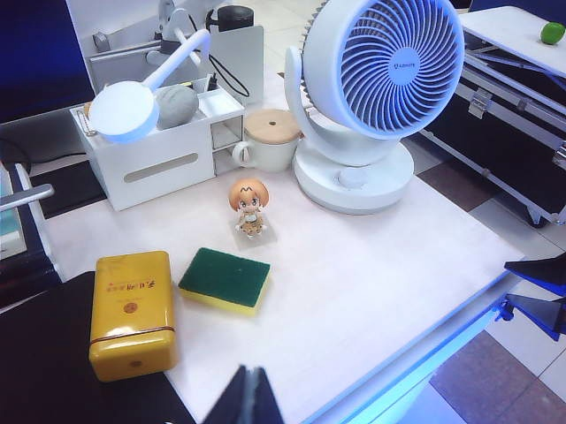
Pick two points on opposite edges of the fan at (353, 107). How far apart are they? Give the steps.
Real size ≈ 22.5 cm
Endpoints: (289, 107), (443, 107)
Size in the image = 443 - 289 = 154 px
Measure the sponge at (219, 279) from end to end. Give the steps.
Real size ≈ 10.5 cm
Endpoints: (187, 270), (263, 291)
Size in the image = √((263 - 187)² + (291 - 270)²) = 79 px
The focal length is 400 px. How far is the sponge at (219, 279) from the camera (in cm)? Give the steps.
Distance = focal length · real size / size in the image = 400 · 10.5 / 79 = 53.2 cm
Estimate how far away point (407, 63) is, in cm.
52.0
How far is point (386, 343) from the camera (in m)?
0.508
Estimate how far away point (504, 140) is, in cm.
174.7
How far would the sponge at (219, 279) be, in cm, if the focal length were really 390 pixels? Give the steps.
Distance = focal length · real size / size in the image = 390 · 10.5 / 79 = 51.8 cm
